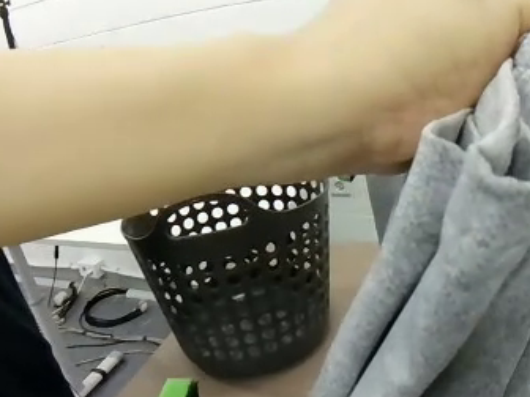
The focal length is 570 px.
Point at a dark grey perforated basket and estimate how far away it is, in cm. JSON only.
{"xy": [235, 259], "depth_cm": 54.7}
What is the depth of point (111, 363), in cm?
203.0
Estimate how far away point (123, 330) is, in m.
2.285
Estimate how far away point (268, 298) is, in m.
0.586
